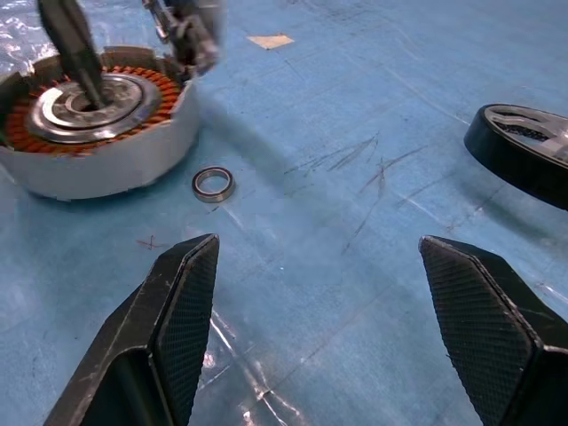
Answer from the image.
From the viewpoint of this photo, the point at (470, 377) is 7.6 cm away.
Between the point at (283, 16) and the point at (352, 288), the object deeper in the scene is the point at (283, 16).
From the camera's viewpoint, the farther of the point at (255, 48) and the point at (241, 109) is the point at (255, 48).
